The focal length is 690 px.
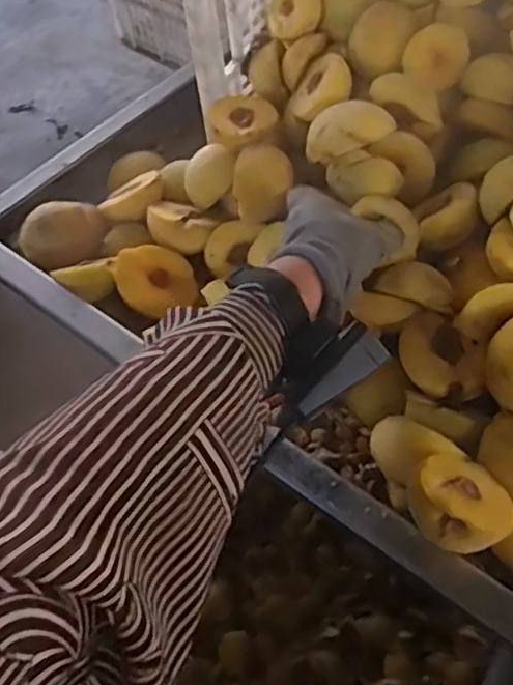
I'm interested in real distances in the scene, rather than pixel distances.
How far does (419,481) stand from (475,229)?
0.724 ft

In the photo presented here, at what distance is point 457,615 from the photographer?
0.741 m

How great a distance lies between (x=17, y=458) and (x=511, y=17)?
0.557 m

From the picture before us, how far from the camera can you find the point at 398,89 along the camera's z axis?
58.9cm

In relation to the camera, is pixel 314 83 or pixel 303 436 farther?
pixel 314 83

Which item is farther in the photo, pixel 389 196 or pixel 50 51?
pixel 50 51

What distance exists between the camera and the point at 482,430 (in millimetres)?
499

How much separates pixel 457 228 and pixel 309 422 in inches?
7.82

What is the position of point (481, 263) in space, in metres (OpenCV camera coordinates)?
(0.183, -0.065, 0.548)

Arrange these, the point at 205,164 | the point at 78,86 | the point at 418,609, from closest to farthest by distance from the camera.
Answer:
the point at 205,164 < the point at 418,609 < the point at 78,86

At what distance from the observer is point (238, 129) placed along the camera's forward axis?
0.629m

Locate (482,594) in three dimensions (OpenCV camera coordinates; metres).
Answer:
(0.142, 0.156, 0.442)

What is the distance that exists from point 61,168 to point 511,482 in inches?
21.23

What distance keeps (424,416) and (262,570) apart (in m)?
0.331

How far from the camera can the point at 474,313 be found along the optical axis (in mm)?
505

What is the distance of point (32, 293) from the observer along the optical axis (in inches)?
24.64

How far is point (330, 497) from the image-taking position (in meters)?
0.508

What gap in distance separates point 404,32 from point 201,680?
638 millimetres

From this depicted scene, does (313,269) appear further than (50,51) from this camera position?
No

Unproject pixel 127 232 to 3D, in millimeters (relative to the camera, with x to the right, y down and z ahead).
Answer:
(-128, -113, 697)

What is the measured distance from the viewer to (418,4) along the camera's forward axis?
24.84 inches

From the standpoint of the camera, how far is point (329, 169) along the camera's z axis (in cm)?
60.4

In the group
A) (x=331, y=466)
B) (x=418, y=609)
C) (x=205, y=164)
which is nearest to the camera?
(x=331, y=466)
